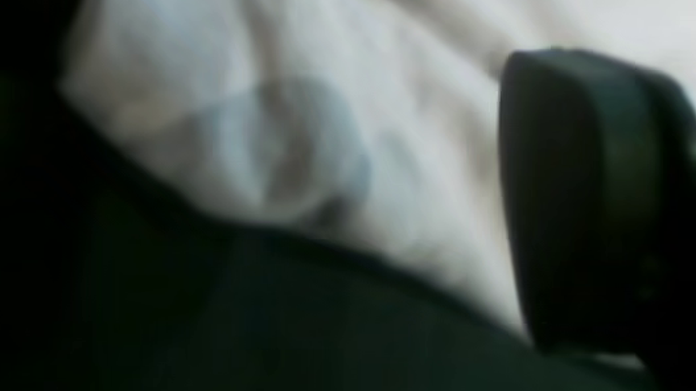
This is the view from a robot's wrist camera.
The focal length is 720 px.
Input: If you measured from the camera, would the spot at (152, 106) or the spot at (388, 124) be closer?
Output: the spot at (152, 106)
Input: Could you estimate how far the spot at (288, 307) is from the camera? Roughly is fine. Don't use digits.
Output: one hundred forty-seven millimetres
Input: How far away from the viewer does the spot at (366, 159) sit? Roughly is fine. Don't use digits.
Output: one hundred fifty-two millimetres
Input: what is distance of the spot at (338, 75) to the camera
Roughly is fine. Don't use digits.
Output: one hundred forty-six millimetres
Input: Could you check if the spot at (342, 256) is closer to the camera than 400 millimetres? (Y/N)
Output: Y
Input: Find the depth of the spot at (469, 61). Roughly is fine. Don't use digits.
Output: one hundred eighty millimetres
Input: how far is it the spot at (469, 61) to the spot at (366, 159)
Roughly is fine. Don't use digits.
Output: forty-seven millimetres
